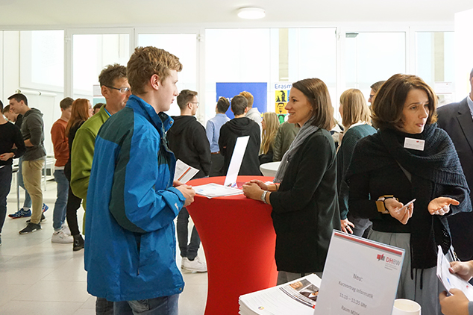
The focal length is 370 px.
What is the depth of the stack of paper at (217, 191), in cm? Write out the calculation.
Opposite edges: (196, 193), (239, 188)
Real size ~ 24.4 cm
Size in the image = sqrt((239 - 196)**2 + (193 - 188)**2) = 43 px
Distance from the camera = focal length * real size / size in the image = 370 * 24.4 / 43 = 210.0 cm
